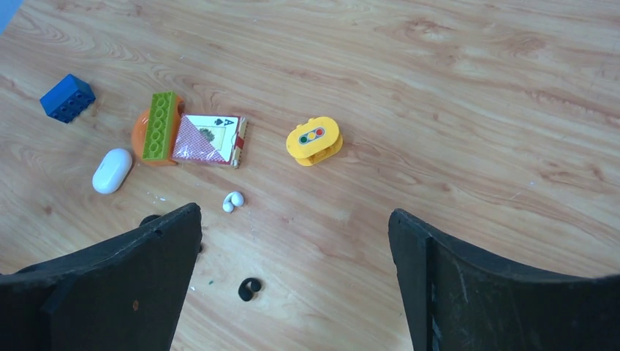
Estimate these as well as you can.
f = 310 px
The photo places the green brick at a depth of forty-two centimetres.
Measured sideways from the fingers, the position of the green brick is nineteen centimetres to the left.
